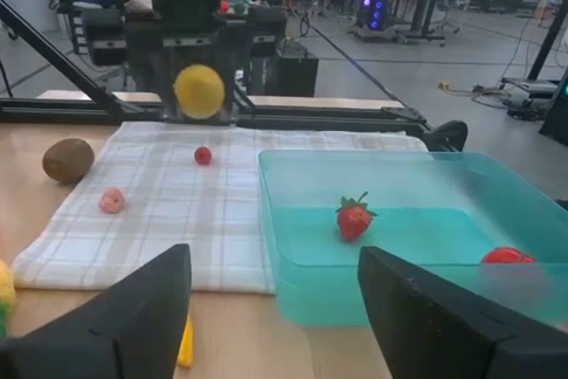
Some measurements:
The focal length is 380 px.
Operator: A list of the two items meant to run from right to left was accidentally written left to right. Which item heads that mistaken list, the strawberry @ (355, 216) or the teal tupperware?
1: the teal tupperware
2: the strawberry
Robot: 2
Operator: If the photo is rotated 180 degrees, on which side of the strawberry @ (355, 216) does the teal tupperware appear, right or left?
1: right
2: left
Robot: 2
